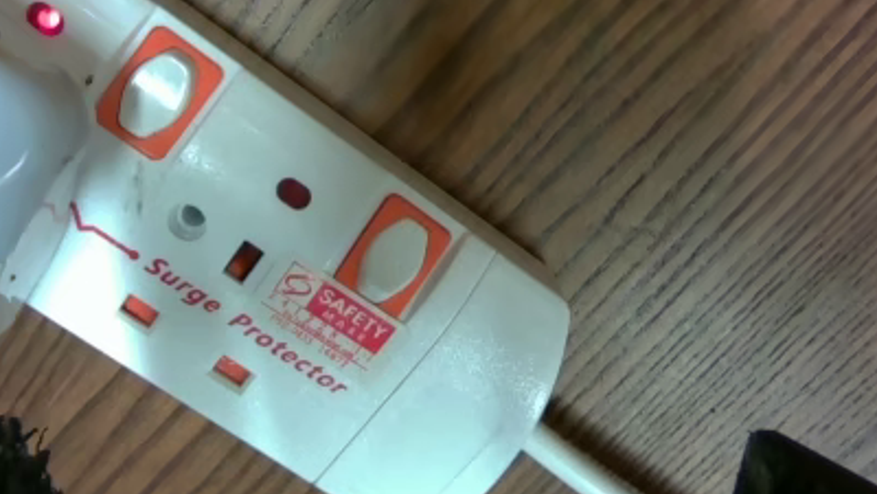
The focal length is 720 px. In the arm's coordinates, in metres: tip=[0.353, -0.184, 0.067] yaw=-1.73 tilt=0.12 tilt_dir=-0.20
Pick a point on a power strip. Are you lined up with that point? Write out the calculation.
Power strip: pixel (277, 273)
Spot straight below the gripper: (395, 307)
Offset right in the picture ~ -0.023 m
Offset up in the picture ~ 0.007 m
Picture right, in the arm's axes = (cos(yaw), sin(yaw)) = (cos(-1.73), sin(-1.73)) = (-0.159, -0.987)
Picture up, in the arm's axes = (-sin(yaw), cos(yaw)) = (0.987, -0.159)
Move = offset right * picture right + offset up * picture up = -0.023 * (-0.159, -0.987) + 0.007 * (0.987, -0.159) = (0.011, 0.022) m
Goal = tip + move = (0.353, -0.184) + (0.011, 0.022) = (0.364, -0.162) m
Length of the move = sqrt(0.011**2 + 0.022**2) = 0.025 m
Lined up (within 0.02 m)? 0.025 >= 0.02, so no
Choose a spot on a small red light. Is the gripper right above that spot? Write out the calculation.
Small red light: pixel (42, 16)
Spot straight below the gripper: (395, 307)
Offset right in the picture ~ -0.064 m
Offset up in the picture ~ 0.056 m
Picture right, in the arm's axes = (cos(yaw), sin(yaw)) = (cos(-1.73), sin(-1.73)) = (-0.159, -0.987)
Picture up, in the arm's axes = (-sin(yaw), cos(yaw)) = (0.987, -0.159)
Move = offset right * picture right + offset up * picture up = -0.064 * (-0.159, -0.987) + 0.056 * (0.987, -0.159) = (0.065, 0.054) m
Goal = tip + move = (0.353, -0.184) + (0.065, 0.054) = (0.418, -0.130) m
Length of the move = sqrt(0.065**2 + 0.054**2) = 0.085 m
Lined up (within 0.02 m)? 0.085 >= 0.02, so no
